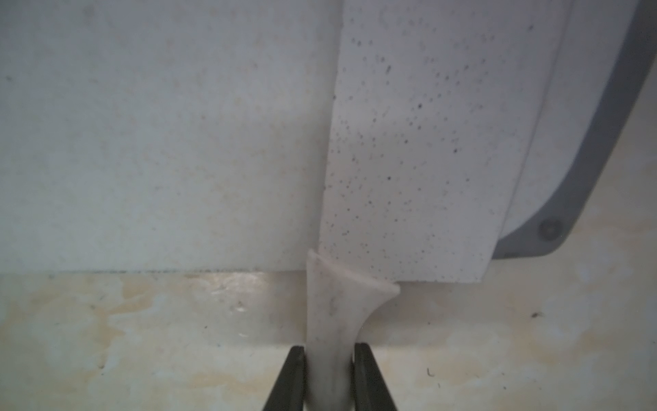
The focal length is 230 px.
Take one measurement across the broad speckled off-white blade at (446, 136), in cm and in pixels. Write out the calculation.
True size: about 6.3 cm
Edges: (331, 124), (528, 145)
Apparent size = sqrt((528 - 331)^2 + (145 - 124)^2) = 198 px
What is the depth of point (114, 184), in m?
0.075
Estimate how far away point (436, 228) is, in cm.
7.9
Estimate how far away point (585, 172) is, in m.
0.079
